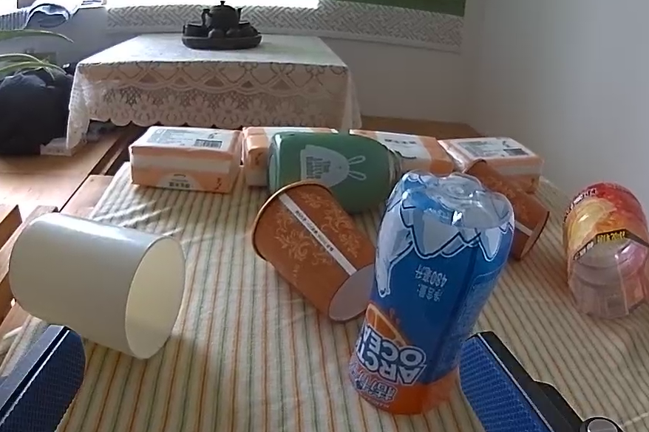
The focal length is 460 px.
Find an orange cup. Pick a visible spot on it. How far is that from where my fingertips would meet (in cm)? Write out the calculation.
Where the fingertips would meet: pixel (273, 313), depth ~ 13.1 cm
Orange cup: pixel (305, 233), depth ~ 29.8 cm
Forward = object depth - fingertip depth = 29.8 - 13.1 = 16.7 cm
Right of the fingertips ~ 2.1 cm
Down from the fingertips ~ -1.0 cm
Straight-line distance = sqrt(forward**2 + right**2 + down**2) = sqrt(16.7**2 + 2.1**2 + (-1.0)**2) = 16.9 cm
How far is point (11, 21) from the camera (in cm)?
159.6
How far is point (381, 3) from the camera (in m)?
1.665
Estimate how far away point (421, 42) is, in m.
1.734
